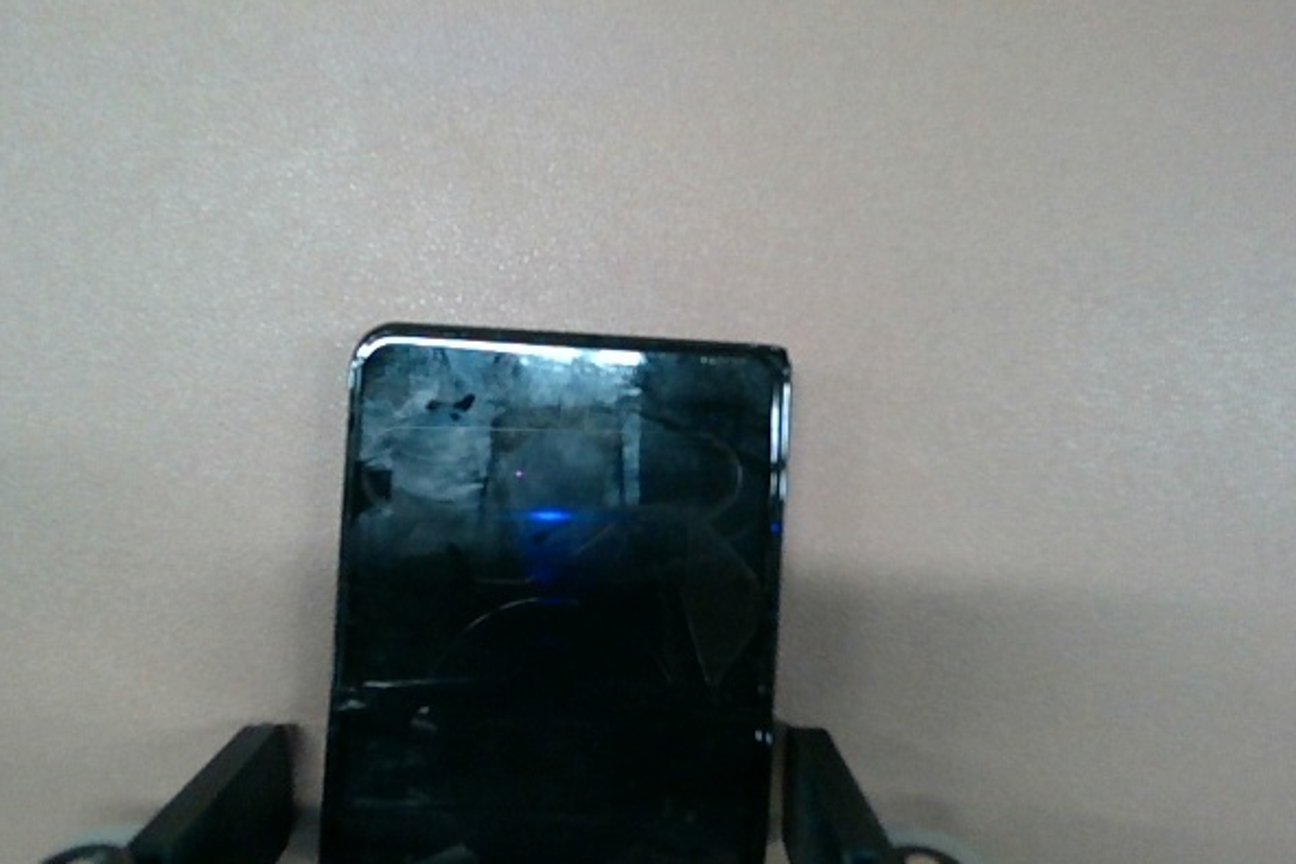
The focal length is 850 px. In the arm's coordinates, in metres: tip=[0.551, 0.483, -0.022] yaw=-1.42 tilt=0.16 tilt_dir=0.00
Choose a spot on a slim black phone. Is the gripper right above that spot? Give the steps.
Slim black phone: at (557, 641)
Where the gripper would land: (545, 746)
Offset right in the image ≈ 0.003 m
Offset up in the image ≈ 0.026 m
Image right, in the arm's axes = (cos(yaw), sin(yaw)) = (cos(-1.42), sin(-1.42)) = (0.150, -0.989)
Image up, in the arm's axes = (-sin(yaw), cos(yaw)) = (0.989, 0.150)
Move = offset right · image right + offset up · image up = 0.003 · (0.150, -0.989) + 0.026 · (0.989, 0.150) = (0.026, 0.001) m
New position = tip + move = (0.551, 0.483) + (0.026, 0.001) = (0.577, 0.484) m
Length of the move = √(0.026² + 0.001²) = 0.026 m
Lined up (within 0.02 m)? 0.026 ≥ 0.02, so no
